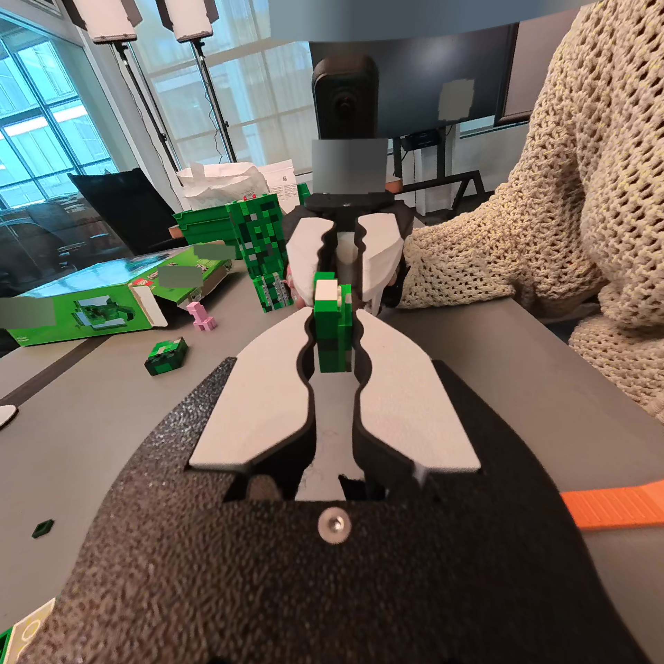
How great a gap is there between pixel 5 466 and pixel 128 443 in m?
0.11

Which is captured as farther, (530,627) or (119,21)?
(119,21)

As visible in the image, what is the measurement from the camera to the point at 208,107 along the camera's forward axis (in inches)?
140.52

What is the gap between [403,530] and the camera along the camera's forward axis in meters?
0.05

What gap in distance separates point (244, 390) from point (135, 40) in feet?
7.33

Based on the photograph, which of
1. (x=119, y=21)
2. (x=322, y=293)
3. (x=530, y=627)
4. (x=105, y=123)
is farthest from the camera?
(x=105, y=123)

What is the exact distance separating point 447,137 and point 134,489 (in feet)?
13.07

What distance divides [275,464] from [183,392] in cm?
25.6

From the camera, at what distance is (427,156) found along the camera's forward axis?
312.2cm

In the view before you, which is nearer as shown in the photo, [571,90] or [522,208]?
[571,90]

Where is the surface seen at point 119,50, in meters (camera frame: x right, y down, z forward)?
(-1.070, -1.418, 1.402)

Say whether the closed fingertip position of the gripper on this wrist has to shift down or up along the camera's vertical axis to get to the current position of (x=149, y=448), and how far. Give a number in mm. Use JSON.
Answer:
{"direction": "down", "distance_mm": 37}

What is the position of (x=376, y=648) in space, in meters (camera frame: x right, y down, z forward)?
(0.006, 0.043, 0.037)

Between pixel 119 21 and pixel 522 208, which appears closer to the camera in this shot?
pixel 522 208

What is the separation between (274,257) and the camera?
1.271 feet

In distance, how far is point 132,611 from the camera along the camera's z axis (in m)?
0.04

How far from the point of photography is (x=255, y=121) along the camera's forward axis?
3622 mm

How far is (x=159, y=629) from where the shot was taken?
0.127 feet

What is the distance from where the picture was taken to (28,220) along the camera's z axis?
2914 millimetres

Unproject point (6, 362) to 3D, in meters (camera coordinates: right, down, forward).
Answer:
(-0.505, 0.048, 0.431)

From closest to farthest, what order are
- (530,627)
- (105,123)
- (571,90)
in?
(530,627), (571,90), (105,123)

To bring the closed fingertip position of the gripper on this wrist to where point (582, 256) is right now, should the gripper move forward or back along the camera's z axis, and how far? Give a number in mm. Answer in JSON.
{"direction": "forward", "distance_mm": 125}

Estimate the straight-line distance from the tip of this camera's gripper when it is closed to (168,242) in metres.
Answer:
1.23

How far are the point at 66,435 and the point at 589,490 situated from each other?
394mm

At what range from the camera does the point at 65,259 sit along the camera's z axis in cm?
298.1

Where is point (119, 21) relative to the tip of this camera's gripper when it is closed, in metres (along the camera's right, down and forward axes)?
(-1.050, -1.522, 1.230)

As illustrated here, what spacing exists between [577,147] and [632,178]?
8.7 centimetres
